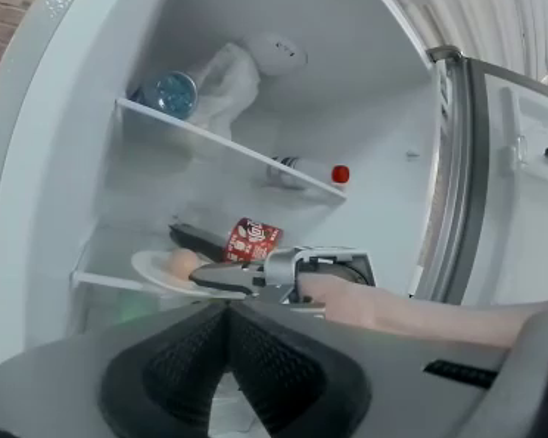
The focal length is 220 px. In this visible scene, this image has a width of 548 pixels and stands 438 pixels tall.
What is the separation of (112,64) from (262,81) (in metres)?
0.392

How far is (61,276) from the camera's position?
14.6 cm

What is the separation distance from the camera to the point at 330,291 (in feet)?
0.577

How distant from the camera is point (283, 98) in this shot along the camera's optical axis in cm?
49.8

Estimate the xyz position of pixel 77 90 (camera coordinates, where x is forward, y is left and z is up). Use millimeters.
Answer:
(71, 94, 62)

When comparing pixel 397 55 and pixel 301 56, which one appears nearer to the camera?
pixel 397 55

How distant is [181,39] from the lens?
0.311m

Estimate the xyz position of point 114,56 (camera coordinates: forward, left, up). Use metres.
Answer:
(0.108, 0.111, 0.117)

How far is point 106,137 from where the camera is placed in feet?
0.702

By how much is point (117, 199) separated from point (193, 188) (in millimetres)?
187

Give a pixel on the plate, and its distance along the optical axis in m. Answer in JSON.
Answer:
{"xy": [162, 269], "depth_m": 0.285}

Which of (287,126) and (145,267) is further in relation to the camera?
(287,126)

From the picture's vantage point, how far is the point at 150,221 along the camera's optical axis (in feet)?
1.542

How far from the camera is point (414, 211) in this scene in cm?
34.0

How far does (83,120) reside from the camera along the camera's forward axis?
98 millimetres

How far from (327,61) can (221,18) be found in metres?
0.196

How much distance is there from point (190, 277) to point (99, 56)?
0.767 ft

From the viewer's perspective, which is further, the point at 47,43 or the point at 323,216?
the point at 323,216
